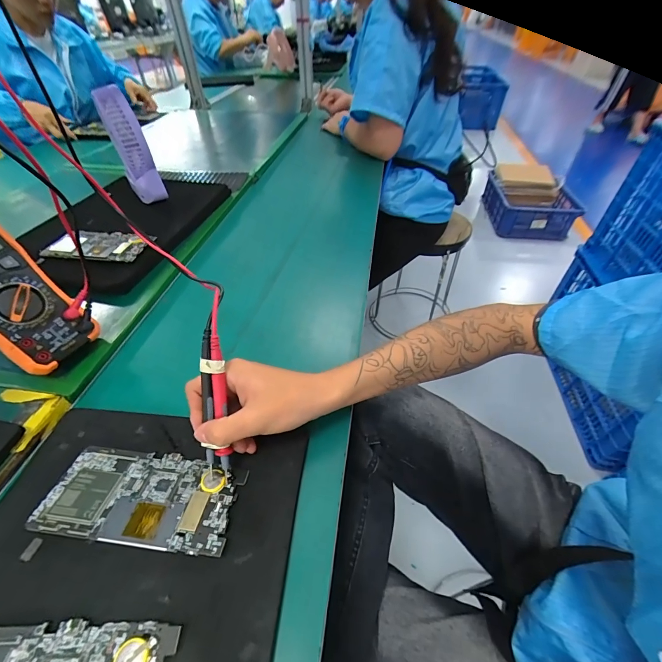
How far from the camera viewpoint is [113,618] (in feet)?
0.71

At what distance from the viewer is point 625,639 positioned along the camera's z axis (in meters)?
0.30

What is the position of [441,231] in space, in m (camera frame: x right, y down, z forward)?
(0.383, -0.346, 1.129)

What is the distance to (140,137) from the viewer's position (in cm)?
54.9

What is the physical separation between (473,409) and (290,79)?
8.122 feet

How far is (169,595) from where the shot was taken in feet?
0.75

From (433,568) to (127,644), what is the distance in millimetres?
862

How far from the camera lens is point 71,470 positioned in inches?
11.19

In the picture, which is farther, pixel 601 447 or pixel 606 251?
pixel 606 251

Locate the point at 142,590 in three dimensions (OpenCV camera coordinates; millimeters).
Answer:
(-134, 184, 231)

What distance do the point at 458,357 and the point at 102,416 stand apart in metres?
0.38

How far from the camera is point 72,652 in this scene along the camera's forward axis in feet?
0.68

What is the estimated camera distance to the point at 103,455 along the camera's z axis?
29.6 cm

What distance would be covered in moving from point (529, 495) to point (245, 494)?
350 millimetres

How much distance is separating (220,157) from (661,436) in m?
1.35

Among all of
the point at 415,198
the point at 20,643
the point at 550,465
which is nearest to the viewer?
the point at 20,643

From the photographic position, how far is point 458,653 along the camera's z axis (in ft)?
1.14

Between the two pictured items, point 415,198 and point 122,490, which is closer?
point 122,490

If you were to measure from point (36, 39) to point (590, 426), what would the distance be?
7.515ft

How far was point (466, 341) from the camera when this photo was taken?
0.35 metres

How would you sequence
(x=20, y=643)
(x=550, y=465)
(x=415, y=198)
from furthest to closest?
(x=550, y=465), (x=415, y=198), (x=20, y=643)

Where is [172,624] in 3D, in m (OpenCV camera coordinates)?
(-0.105, 0.194, 0.215)

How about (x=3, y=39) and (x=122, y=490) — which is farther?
(x=3, y=39)
